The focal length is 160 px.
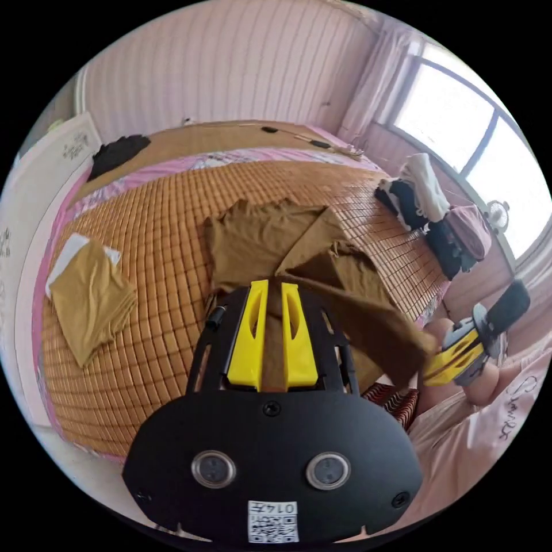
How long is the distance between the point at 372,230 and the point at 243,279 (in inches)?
19.00

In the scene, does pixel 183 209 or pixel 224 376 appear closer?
pixel 224 376

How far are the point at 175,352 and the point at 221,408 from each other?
271 millimetres

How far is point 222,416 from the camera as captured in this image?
0.042 metres

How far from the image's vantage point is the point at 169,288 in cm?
29.3

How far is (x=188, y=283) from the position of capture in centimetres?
30.6

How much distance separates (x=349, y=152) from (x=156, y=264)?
136.0 cm

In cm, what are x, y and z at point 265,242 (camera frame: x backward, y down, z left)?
(-39.0, -9.5, 3.3)

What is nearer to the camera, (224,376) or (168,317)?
(224,376)

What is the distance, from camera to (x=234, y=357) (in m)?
0.068

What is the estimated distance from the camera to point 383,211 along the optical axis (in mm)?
605

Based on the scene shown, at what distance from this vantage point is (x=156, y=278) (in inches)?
11.57

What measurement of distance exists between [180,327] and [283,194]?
1.603ft

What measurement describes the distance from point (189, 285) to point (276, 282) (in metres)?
0.184

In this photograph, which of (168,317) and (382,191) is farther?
(382,191)

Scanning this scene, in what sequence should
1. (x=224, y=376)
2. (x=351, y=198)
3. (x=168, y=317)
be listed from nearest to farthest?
(x=224, y=376) → (x=168, y=317) → (x=351, y=198)

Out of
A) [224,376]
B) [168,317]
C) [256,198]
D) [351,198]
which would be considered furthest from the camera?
[351,198]

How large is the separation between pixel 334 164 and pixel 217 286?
920 millimetres

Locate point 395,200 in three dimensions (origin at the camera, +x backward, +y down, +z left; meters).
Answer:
(-0.570, -0.374, -0.539)

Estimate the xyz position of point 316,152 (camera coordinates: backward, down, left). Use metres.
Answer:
(-0.796, -0.798, -0.235)

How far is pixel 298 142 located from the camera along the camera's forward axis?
837mm

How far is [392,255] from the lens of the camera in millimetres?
474

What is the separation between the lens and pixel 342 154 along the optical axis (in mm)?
897
